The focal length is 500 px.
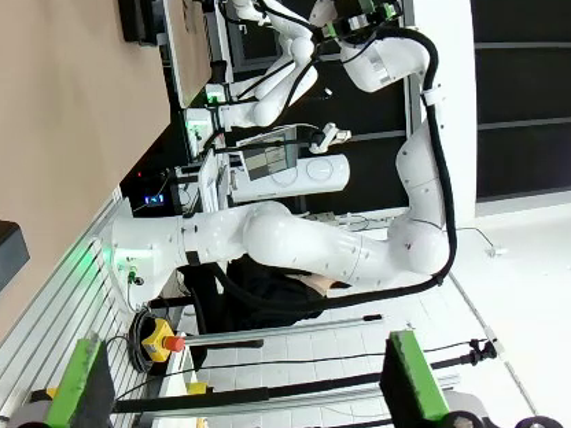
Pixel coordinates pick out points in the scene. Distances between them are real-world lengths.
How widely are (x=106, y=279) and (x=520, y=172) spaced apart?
5.434 m

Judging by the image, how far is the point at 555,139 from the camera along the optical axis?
522.7 centimetres

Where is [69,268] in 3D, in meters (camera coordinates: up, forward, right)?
(-0.096, 0.806, -0.375)

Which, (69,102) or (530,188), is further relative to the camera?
(530,188)

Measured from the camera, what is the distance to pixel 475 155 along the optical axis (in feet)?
16.684

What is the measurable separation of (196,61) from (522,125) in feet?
13.620

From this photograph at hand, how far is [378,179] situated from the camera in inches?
212.41

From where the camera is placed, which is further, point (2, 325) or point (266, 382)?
point (266, 382)

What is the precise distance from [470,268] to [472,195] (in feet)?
3.515

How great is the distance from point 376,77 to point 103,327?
2.483 feet

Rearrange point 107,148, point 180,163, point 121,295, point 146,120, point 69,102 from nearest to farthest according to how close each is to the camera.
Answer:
point 69,102
point 107,148
point 146,120
point 121,295
point 180,163

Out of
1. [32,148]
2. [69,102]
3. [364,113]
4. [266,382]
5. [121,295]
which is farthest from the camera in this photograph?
[364,113]

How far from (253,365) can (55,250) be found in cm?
347.4

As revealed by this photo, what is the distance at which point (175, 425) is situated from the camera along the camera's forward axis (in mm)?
1108

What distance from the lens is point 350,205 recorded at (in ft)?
18.084

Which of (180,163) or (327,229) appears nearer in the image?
(327,229)

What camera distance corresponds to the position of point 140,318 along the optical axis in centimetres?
108.3

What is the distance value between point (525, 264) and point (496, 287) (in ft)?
1.758

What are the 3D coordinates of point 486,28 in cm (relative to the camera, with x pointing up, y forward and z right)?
(193.1, 468.9, 213.7)

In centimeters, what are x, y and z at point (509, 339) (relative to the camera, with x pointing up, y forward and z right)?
(-96.4, 349.3, 173.9)

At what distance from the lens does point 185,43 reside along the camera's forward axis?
2.168 metres

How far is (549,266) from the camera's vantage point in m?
4.300

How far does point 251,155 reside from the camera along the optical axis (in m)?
3.069
